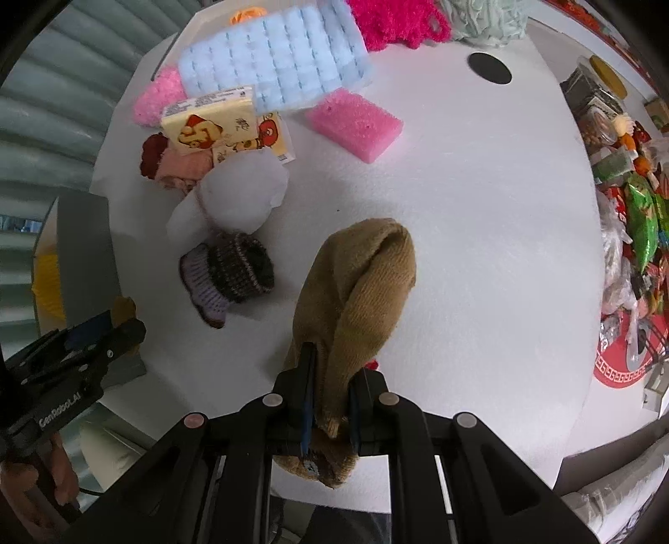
In this image, the surface at [534, 188] is behind the surface at [366, 349] by roughly 60 millimetres.
Along the camera's viewing axis, the surface at [389, 354] is 178 millimetres out.
The straight-line distance between the surface at [355, 245] and the surface at [213, 103] is 157 millimetres.
In this image, the depth of the surface at [355, 245] is roughly 99 millimetres.
